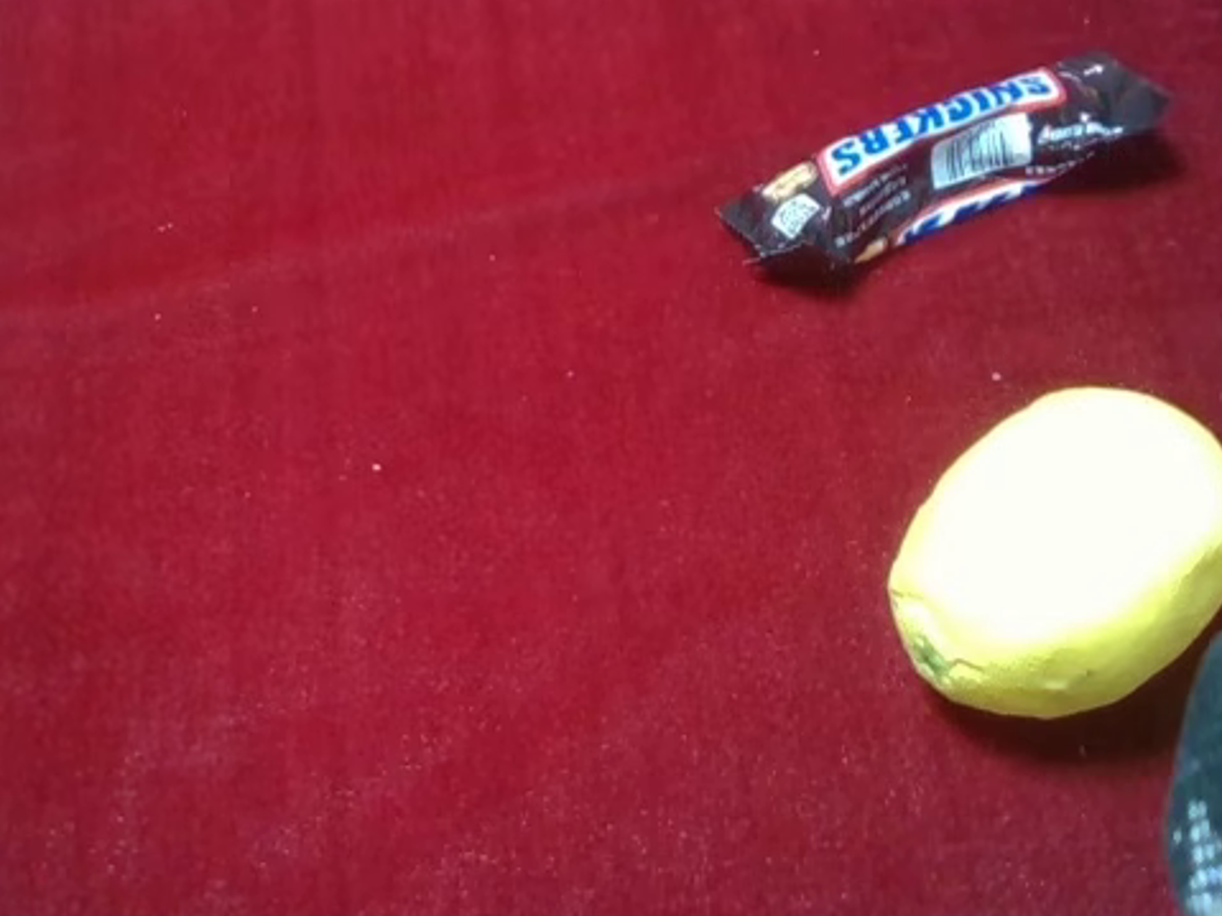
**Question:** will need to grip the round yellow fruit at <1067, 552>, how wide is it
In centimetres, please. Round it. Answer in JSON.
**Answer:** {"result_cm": 8}

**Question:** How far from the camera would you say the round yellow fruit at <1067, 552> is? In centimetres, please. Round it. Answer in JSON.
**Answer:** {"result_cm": 32}

